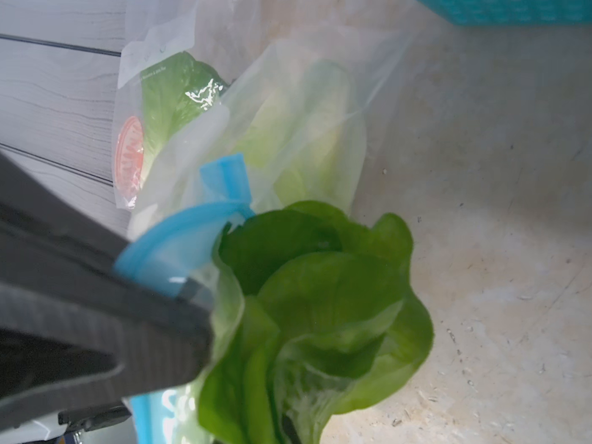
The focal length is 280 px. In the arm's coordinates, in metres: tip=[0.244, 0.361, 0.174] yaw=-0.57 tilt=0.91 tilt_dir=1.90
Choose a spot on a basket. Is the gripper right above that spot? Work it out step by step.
Basket: at (468, 8)
Spot straight below the gripper: (413, 345)
Offset right in the image ≈ 0.040 m
Offset up in the image ≈ 0.193 m
Image right, in the arm's axes = (cos(yaw), sin(yaw)) = (cos(-0.57), sin(-0.57)) = (0.842, -0.540)
Image up, in the arm's axes = (-sin(yaw), cos(yaw)) = (0.540, 0.842)
Move = offset right · image right + offset up · image up = 0.040 · (0.842, -0.540) + 0.193 · (0.540, 0.842) = (0.138, 0.141) m
Goal = tip + move = (0.244, 0.361) + (0.138, 0.141) = (0.382, 0.502) m
Distance to move = √(0.138² + 0.141²) = 0.197 m
Lined up (within 0.02 m)? 0.197 ≥ 0.02, so no
